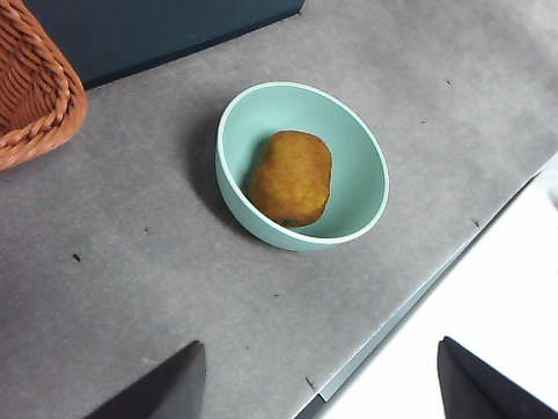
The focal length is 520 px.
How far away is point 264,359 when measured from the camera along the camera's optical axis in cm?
32.6

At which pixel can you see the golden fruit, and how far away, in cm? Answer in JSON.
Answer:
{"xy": [289, 176], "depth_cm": 33.9}

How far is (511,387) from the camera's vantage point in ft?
0.300

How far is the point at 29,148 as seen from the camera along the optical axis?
26.8cm

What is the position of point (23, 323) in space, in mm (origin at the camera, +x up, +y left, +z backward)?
(-60, 133, -288)

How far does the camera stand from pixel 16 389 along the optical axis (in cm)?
27.3

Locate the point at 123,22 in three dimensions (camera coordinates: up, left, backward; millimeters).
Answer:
(136, 113, -402)

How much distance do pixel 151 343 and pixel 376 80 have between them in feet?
1.032

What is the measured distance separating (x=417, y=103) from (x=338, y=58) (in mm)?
87

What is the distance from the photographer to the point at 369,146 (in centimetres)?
37.3

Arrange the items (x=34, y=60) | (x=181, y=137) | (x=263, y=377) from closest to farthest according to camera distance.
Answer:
(x=34, y=60), (x=263, y=377), (x=181, y=137)

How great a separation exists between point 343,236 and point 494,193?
0.707ft

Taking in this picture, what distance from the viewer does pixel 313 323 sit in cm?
34.9

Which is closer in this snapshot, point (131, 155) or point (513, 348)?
point (131, 155)

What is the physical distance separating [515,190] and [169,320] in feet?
1.158

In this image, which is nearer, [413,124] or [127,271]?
[127,271]

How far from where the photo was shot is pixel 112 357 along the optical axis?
296mm

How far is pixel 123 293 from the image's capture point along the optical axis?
31.4 cm
